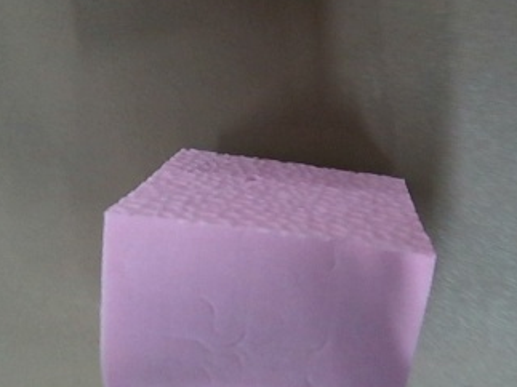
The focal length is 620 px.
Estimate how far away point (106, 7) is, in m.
0.169
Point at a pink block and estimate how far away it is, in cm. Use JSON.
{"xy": [268, 282], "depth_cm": 10.9}
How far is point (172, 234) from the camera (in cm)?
10.9
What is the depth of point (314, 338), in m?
0.111
